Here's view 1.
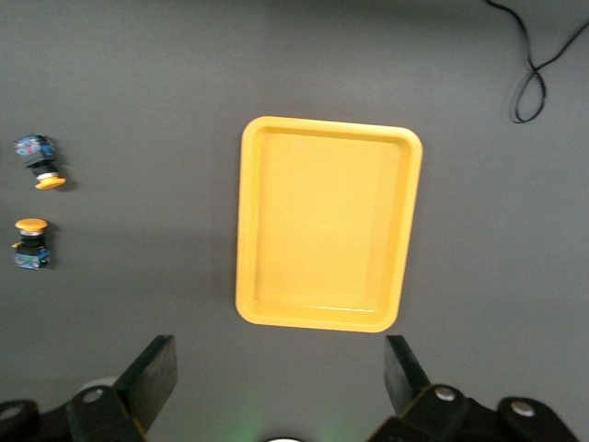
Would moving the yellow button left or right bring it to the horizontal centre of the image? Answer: right
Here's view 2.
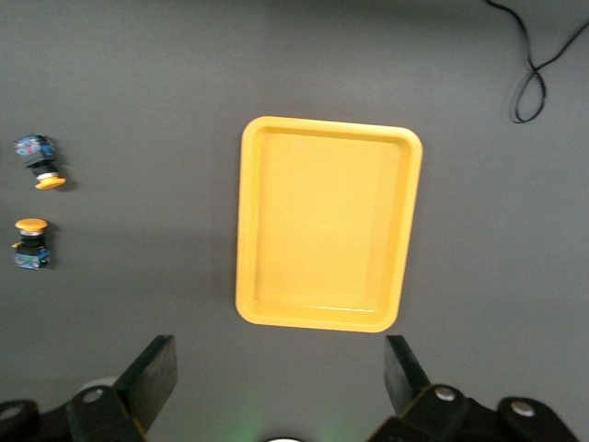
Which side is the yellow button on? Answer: left
